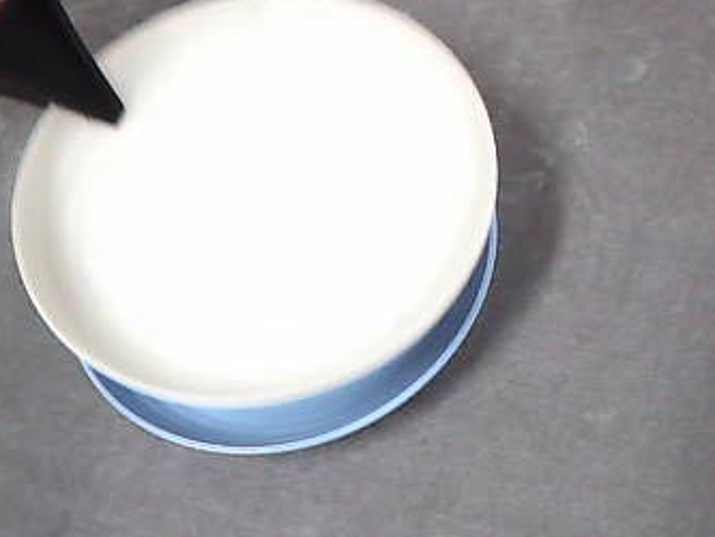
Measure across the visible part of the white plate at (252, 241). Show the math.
Physical size ~ 20.2 cm
Opposite edges: (13, 196), (494, 196)
Apparent size = 494 - 13 = 481 px
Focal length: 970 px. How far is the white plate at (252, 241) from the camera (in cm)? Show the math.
Distance from the camera = focal length * physical size / apparent size = 970 * 20.2 / 481 = 40.7 cm
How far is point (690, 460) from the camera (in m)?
0.370
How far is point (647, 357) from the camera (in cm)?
39.2
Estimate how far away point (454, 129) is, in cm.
39.1
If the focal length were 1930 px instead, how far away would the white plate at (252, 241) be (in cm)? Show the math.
Distance from the camera = focal length * physical size / apparent size = 1930 * 20.2 / 481 = 81.1 cm
